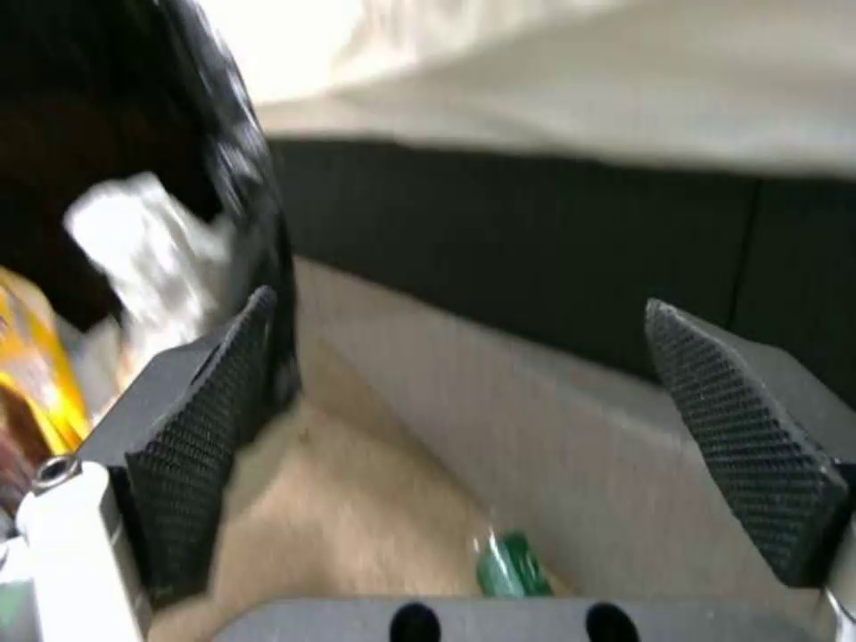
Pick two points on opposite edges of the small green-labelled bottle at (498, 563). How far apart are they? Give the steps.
Real span ≈ 5.7 cm
Edges: (476, 564), (538, 562)
Apparent span = √((538 - 476)² + (564 - 562)²) = 62 px
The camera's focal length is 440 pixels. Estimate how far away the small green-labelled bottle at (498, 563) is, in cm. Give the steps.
Distance = focal length × real span / apparent span = 440 × 5.7 / 62 = 40.5 cm
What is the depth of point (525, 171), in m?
0.31
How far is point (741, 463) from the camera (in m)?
0.09
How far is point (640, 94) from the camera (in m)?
0.23
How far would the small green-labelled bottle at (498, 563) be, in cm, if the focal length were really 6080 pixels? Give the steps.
Distance = focal length × real span / apparent span = 6080 × 5.7 / 62 = 559.0 cm
